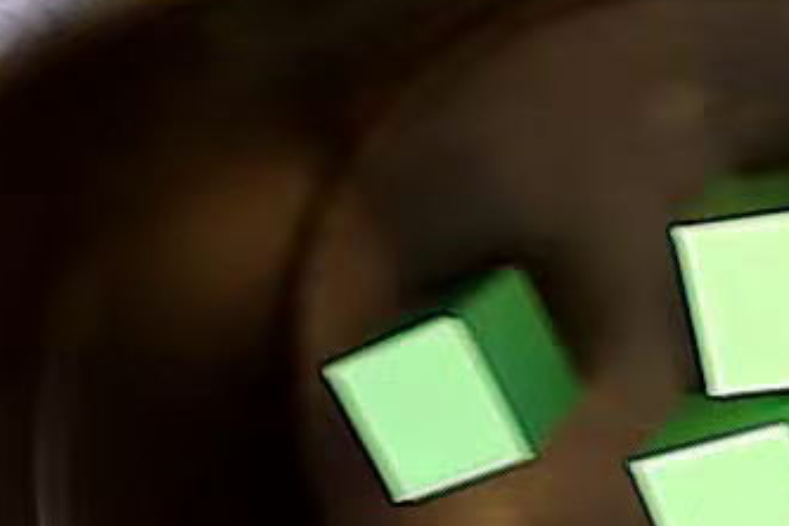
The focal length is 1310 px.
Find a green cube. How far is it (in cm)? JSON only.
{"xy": [451, 401], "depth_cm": 19.4}
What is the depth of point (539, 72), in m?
0.193
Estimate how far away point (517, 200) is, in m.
0.205
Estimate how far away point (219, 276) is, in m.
0.206
